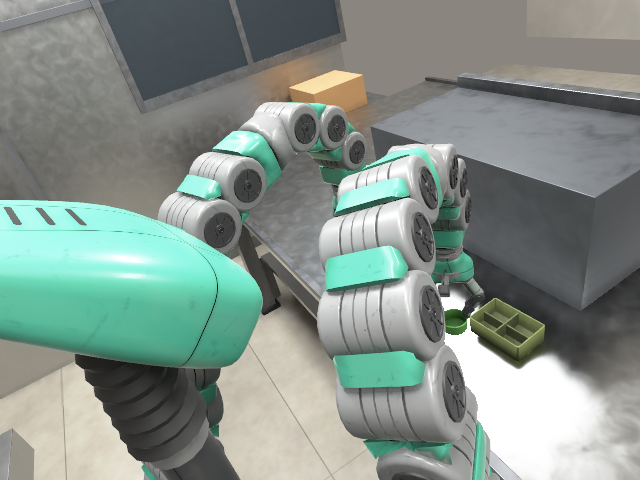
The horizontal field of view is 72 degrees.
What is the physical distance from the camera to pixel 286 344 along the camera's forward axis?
239.2cm

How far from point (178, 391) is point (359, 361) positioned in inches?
6.23

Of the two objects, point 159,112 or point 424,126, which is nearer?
point 424,126

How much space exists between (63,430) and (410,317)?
8.191 feet

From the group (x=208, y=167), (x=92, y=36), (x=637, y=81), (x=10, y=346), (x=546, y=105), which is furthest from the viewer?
(x=637, y=81)

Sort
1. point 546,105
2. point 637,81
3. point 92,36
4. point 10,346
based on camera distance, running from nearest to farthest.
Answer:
point 546,105, point 92,36, point 10,346, point 637,81

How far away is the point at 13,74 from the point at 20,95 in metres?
0.10

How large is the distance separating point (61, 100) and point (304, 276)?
1878 millimetres

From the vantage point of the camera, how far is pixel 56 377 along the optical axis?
259.3 centimetres

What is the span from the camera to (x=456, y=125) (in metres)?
1.28

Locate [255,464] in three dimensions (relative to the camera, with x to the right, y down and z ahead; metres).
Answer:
(-0.271, 0.945, 1.857)

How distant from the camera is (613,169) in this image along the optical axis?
35.83 inches

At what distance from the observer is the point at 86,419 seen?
7.459 ft

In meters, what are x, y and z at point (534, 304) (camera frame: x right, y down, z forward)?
(0.512, 0.154, 1.054)

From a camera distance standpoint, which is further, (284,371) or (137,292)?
(284,371)

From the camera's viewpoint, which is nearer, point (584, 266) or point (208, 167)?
point (208, 167)

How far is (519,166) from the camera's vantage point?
1006mm

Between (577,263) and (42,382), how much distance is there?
2.83m

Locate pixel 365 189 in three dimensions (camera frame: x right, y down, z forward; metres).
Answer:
(0.048, -0.054, 0.470)

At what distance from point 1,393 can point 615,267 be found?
9.992ft

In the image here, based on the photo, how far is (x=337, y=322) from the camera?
0.41 meters

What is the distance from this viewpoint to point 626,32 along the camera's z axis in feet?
17.20

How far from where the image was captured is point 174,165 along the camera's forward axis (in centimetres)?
276.1
